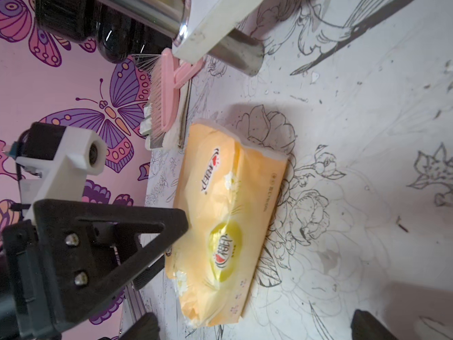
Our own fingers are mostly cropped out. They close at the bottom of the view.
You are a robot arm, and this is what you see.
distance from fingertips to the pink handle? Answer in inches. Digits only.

12.5

